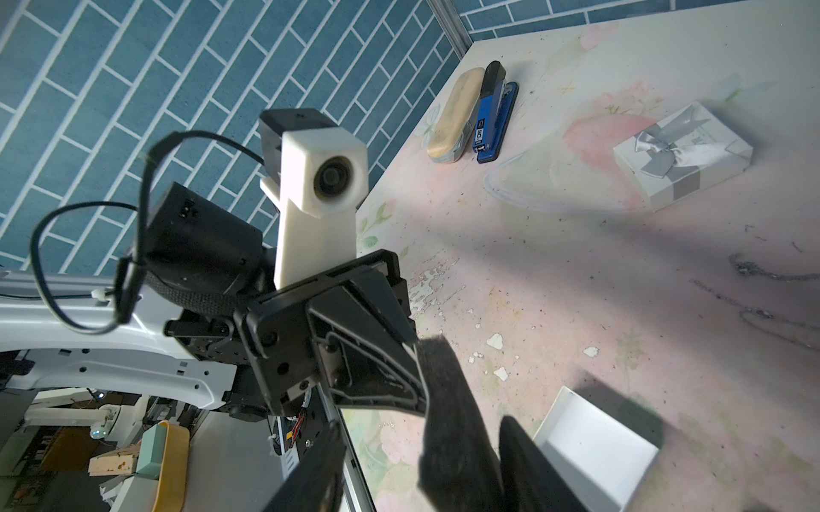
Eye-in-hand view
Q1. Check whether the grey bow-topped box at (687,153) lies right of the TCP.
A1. Yes.

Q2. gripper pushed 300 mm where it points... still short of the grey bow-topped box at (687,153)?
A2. No.

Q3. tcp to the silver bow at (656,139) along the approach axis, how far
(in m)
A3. Around 0.256 m.

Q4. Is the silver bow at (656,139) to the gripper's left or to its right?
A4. Right.

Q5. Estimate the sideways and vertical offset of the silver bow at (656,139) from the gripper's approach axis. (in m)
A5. 0.244 m right, 0.064 m up.

